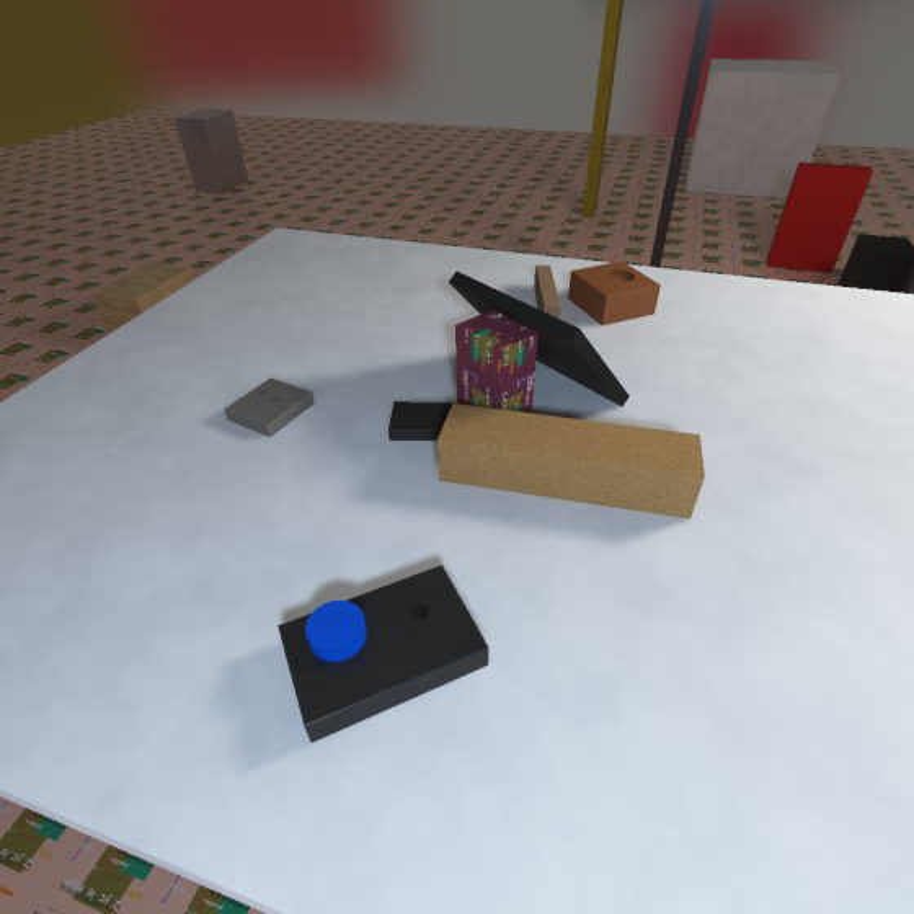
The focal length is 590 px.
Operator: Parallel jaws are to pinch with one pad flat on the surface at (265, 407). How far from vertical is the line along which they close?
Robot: Approximately 1°
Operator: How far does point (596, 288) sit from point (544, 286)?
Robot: Approximately 2.7 inches
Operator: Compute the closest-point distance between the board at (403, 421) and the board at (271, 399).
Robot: Approximately 3.6 inches
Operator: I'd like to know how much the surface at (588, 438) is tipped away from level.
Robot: Approximately 0°
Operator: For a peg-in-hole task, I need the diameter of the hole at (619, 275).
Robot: Approximately 1.6 inches
